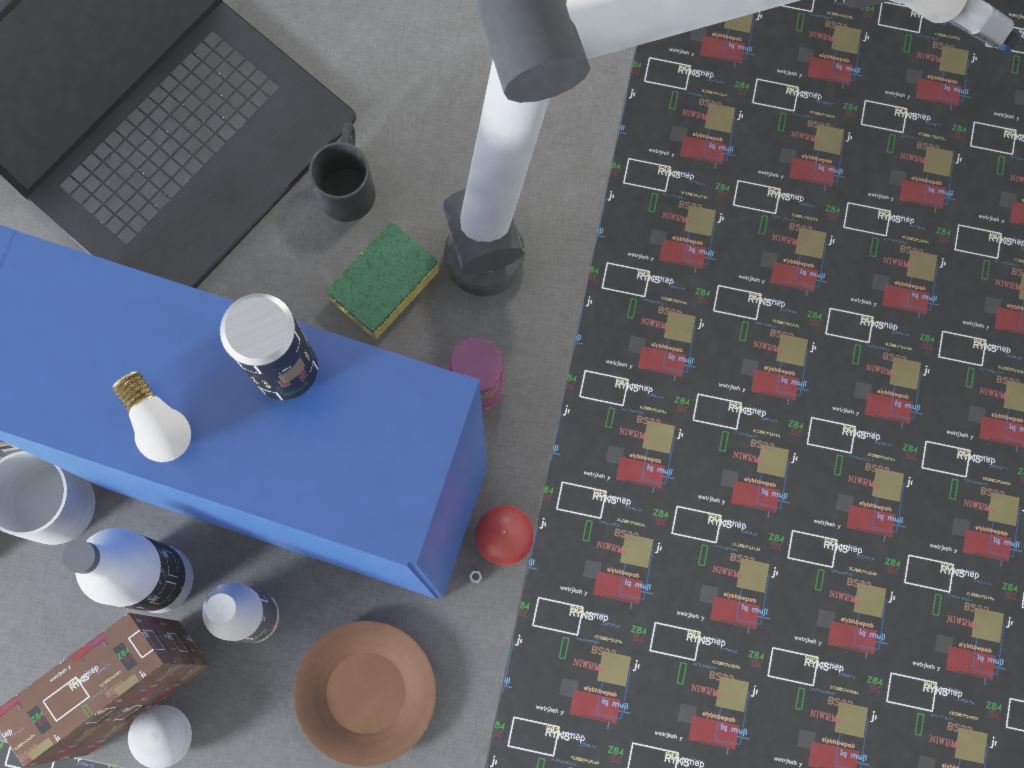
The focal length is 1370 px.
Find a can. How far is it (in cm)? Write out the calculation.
Pixel: (269, 346)
Edges: (244, 369), (297, 323)
Size in the image = √((297 - 244)² + (369 - 323)²) = 70 px
Actual size ≈ 5.0 cm
Distance = focal length × actual size / size in the image = 1370 × 5.0 / 70 = 97.9 cm
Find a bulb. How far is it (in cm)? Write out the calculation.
Pixel: (152, 420)
Edges: (113, 385), (182, 453)
Size in the image = √((182 - 113)² + (453 - 385)²) = 97 px
Actual size ≈ 7.8 cm
Distance = focal length × actual size / size in the image = 1370 × 7.8 / 97 = 110.2 cm
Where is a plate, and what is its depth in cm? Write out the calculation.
Pixel: (364, 693)
Edges: (294, 694), (435, 694)
Size in the image = 435 - 294 = 141 px
Actual size ≈ 15.4 cm
Distance = focal length × actual size / size in the image = 1370 × 15.4 / 141 = 149.6 cm
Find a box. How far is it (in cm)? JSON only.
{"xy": [99, 689], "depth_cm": 131.6}
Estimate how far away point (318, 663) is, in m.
1.516
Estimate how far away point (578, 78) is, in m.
1.096
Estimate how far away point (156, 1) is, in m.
1.607
